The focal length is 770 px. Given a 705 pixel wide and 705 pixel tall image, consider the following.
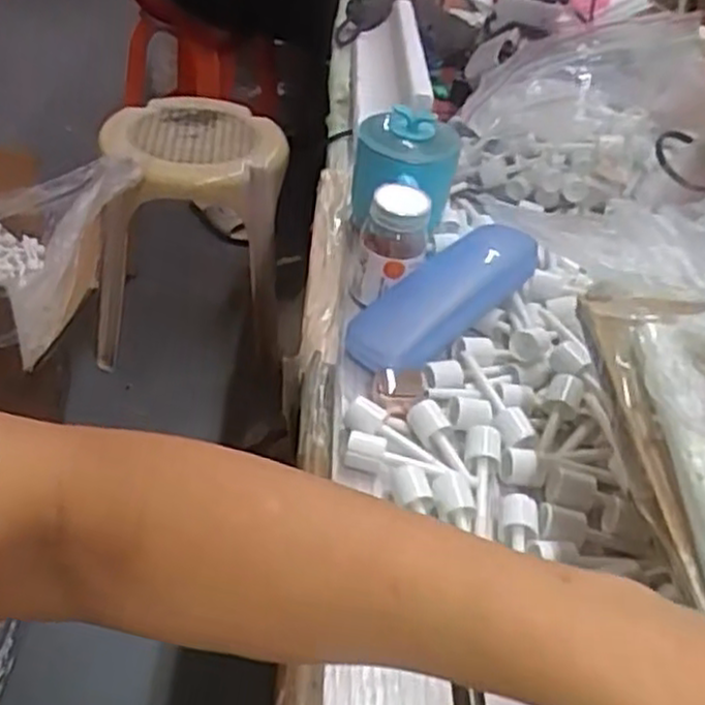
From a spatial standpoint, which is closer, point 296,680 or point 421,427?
point 296,680

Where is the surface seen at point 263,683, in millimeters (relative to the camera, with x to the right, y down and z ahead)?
(-115, 424, 1005)

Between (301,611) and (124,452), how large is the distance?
3.21 inches

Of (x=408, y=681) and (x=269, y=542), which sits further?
(x=408, y=681)

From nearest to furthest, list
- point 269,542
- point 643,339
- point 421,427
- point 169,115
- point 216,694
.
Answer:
point 269,542
point 643,339
point 421,427
point 216,694
point 169,115

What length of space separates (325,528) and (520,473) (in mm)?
230

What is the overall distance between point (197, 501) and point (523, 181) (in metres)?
0.508

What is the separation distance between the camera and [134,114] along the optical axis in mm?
1448

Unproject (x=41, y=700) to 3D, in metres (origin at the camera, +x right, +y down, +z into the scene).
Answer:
(-0.401, 0.448, 1.001)

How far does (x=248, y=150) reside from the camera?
1.322 meters

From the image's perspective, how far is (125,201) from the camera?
1.302 m

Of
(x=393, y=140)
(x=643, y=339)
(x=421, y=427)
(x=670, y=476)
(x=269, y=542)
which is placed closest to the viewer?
(x=269, y=542)

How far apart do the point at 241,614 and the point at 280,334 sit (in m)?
1.469

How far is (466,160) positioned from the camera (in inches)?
27.67

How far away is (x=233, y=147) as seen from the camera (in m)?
1.354

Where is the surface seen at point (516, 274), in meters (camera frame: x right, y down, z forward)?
(0.113, -0.054, 0.533)

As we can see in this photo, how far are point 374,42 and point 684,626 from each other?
963 millimetres

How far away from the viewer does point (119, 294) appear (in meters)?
1.551

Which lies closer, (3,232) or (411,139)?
(411,139)

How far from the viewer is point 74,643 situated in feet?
3.384

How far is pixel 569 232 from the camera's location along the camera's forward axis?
0.505 metres

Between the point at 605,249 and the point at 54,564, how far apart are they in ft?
1.267

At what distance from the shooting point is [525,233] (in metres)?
0.536
